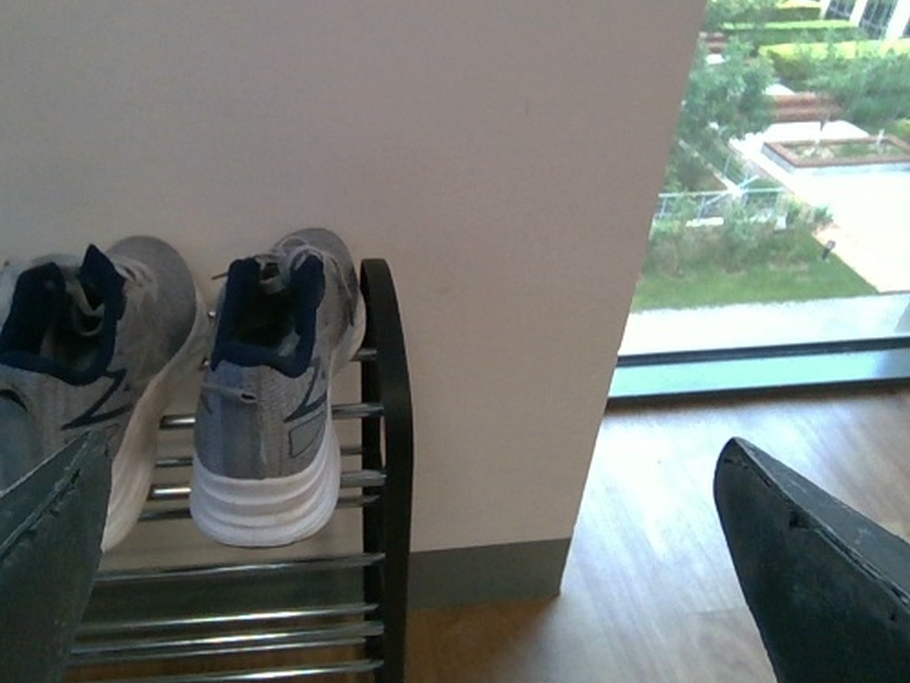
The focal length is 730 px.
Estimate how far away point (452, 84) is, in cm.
55.9
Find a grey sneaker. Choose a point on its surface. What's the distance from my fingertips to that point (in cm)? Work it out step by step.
Where the fingertips would meet: at (412, 457), depth ≈ 10.0 cm
Grey sneaker: at (291, 320), depth ≈ 43.5 cm
Ahead = object depth − fingertip depth = 43.5 − 10.0 = 33.5 cm
Right of the fingertips ≈ -4.6 cm
Down from the fingertips ≈ -0.7 cm
Total distance = √(ahead² + right² + down²) = √(33.5² + (-4.6)² + (-0.7)²) = 33.8 cm
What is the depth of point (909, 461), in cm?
114.4
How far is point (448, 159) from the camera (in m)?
0.588
